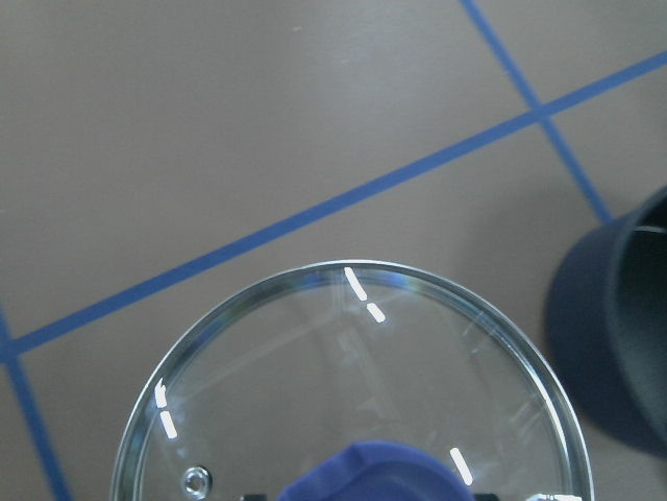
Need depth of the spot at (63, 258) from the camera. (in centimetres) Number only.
31.9
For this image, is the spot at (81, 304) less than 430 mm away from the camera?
yes
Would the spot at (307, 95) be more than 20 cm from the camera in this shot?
yes
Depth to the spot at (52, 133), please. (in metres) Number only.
0.336
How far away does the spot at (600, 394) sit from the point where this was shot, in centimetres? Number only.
26.6
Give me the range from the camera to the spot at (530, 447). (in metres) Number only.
0.210
